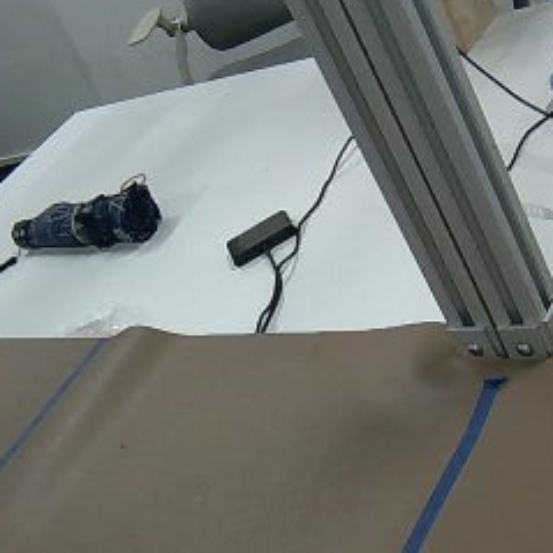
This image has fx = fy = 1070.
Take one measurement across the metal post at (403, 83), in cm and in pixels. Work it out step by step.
Real size ≈ 6.2 cm
Opposite edges: (346, 112), (456, 58)
Size in the image = √((456 - 346)² + (112 - 58)²) = 123 px
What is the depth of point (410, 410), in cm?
63.9
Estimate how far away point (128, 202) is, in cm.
126.1
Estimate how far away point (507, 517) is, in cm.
54.1
